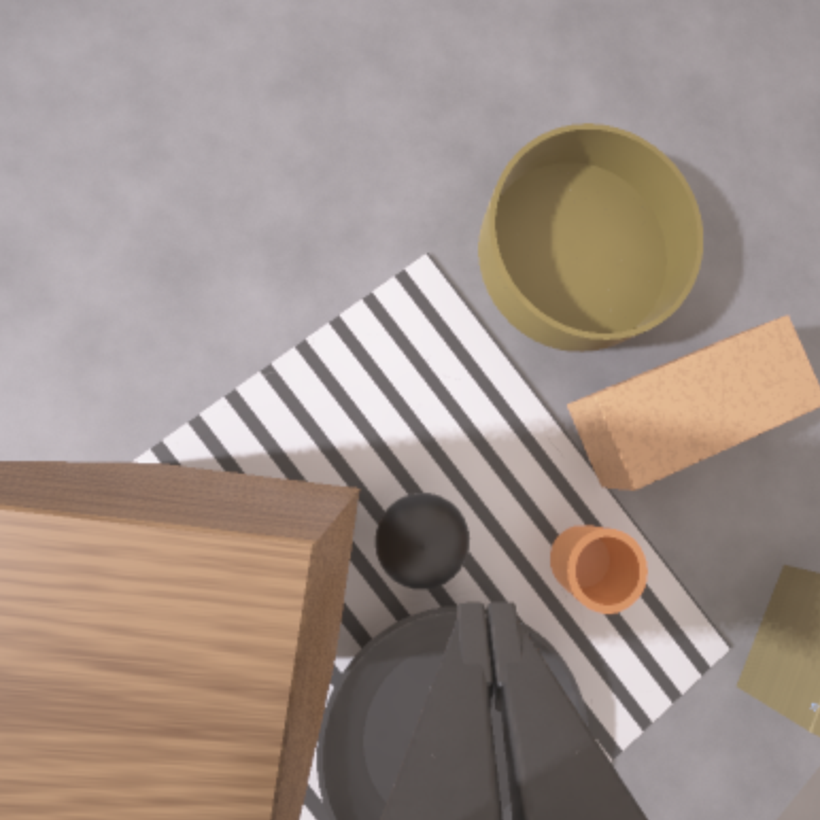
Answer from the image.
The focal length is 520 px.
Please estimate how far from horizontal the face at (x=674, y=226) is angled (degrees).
88
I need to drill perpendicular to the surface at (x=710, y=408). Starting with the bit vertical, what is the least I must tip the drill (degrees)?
0
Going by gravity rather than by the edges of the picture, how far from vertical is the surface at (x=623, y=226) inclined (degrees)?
90
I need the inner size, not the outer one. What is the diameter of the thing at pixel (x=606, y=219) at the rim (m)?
0.135
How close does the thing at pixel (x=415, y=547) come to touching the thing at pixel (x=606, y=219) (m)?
0.125
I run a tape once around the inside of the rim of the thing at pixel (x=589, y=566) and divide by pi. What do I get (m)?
0.040
